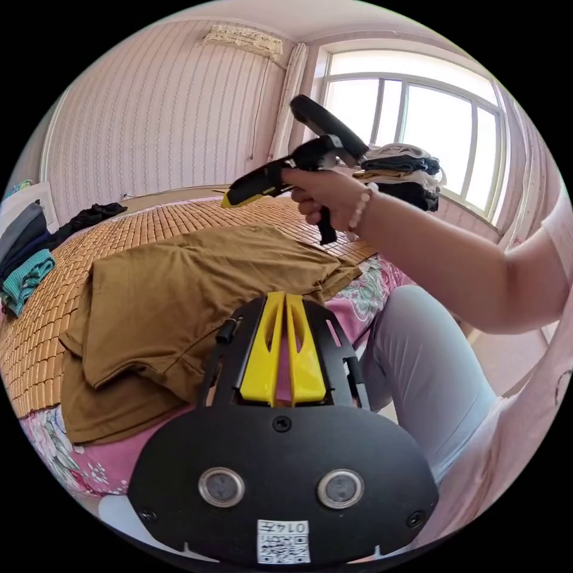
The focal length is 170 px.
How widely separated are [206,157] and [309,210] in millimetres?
2238

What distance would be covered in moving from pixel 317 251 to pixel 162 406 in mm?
403

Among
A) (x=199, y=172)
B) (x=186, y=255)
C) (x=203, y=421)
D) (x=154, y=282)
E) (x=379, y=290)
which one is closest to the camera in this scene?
(x=203, y=421)

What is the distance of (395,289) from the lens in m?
0.395

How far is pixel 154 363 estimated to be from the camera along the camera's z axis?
0.135 m

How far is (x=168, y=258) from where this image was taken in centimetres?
26.8

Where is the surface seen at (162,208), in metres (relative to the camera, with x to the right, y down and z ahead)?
(-0.673, -0.446, 0.672)

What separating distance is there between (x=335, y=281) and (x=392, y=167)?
554mm

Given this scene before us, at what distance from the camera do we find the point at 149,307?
0.188m

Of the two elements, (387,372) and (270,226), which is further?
(270,226)

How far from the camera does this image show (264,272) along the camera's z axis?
286mm

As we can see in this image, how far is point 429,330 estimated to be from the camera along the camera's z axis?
0.254m

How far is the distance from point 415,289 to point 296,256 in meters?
0.308

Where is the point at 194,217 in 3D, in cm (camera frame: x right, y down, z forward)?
(-36.9, -29.4, 56.0)

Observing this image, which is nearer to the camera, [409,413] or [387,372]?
[409,413]

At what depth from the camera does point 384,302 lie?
366mm

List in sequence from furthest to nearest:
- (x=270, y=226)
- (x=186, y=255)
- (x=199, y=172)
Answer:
1. (x=199, y=172)
2. (x=270, y=226)
3. (x=186, y=255)

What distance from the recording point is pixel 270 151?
6.087ft

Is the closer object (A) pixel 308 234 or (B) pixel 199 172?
(A) pixel 308 234

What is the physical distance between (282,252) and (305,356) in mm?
293

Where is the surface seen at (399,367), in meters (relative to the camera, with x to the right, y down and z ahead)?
(0.235, 0.159, 0.292)

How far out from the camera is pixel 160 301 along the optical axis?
0.654 feet

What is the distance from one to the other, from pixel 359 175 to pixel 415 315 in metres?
0.628
